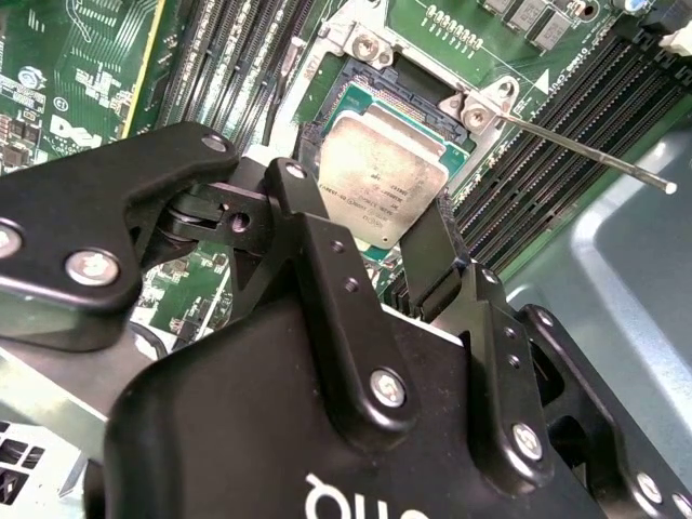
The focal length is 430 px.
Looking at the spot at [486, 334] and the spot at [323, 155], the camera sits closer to the spot at [486, 334].
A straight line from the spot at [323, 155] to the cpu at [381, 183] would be 0.022 m long.
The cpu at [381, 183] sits 0.147 m from the camera.
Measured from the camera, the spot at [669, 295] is 0.138 m away.
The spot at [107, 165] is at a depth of 0.080 m.
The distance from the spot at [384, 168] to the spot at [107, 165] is 0.087 m.
